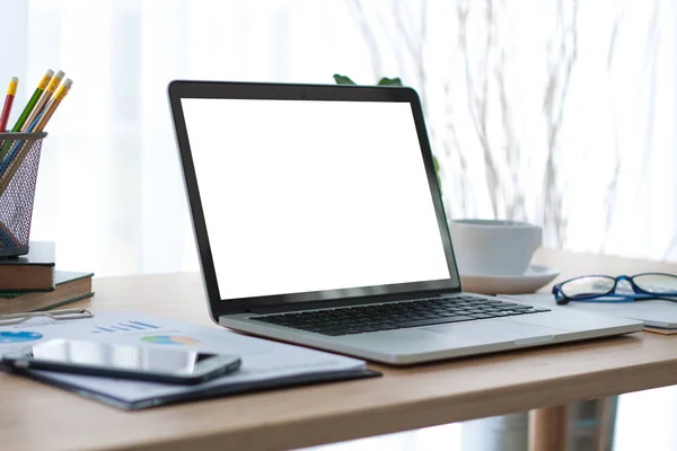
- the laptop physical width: 0.26m
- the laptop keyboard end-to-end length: 0.27m
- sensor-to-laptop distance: 1.42m
